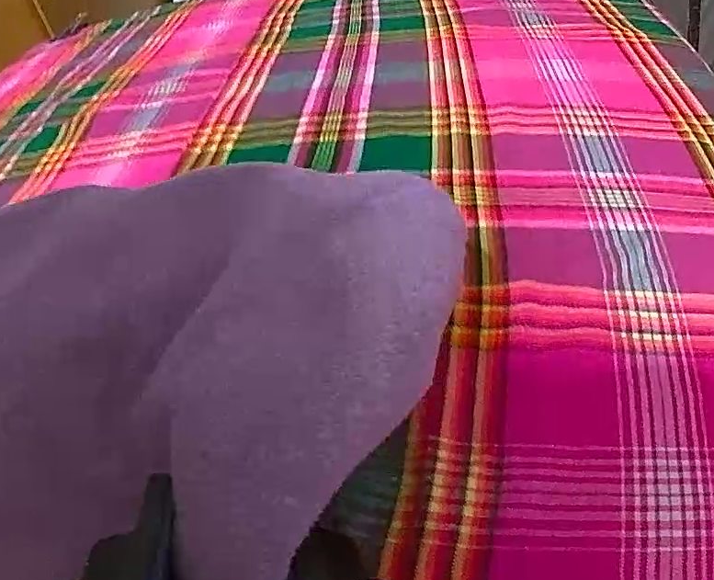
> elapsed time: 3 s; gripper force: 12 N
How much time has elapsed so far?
The elapsed time is 3 seconds.
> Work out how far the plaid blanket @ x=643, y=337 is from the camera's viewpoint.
18.2 cm
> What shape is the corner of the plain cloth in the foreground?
Rounded, like a blunt lobe
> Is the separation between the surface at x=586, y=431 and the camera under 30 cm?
yep
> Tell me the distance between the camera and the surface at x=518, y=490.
15.2 cm
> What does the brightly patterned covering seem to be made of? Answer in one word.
Fabric
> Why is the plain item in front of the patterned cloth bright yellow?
It isn't yellow; the plain item in front is a muted purple.
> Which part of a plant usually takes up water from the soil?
The roots
